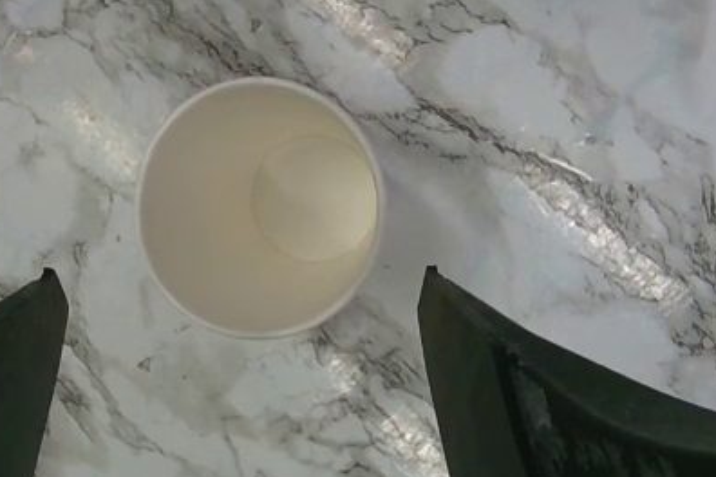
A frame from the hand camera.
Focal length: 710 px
Would moving the gripper 37 cm in its pointing direction leave it still before the cup?
A: Yes B: No
B
How far to the side of the end effector does the cup lie?
0.3 cm to the right
